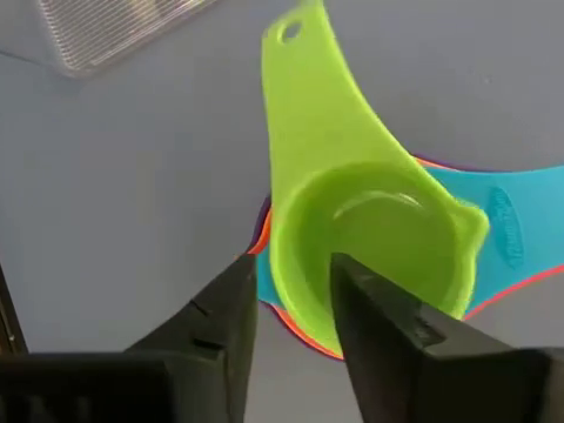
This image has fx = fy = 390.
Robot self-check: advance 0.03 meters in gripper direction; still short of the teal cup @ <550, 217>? no
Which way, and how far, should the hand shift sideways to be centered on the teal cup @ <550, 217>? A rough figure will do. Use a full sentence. Compared with the fingertips, the teal cup @ <550, 217> sits off to the side by 0.08 meters right.
